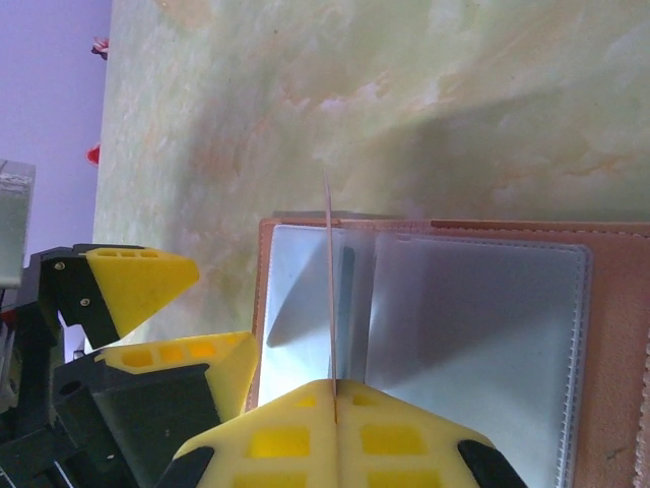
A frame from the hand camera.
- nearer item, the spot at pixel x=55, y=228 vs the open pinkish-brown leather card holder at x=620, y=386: The open pinkish-brown leather card holder at x=620, y=386
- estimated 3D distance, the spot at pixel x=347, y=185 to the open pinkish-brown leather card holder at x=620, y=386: 10.8 cm
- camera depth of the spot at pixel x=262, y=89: 21.9 cm
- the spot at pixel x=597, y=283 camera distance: 9.2 cm
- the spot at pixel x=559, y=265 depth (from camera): 9.8 cm
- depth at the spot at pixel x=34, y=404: 14.8 cm
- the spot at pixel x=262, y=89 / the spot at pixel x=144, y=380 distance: 16.0 cm
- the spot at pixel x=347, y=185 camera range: 16.1 cm
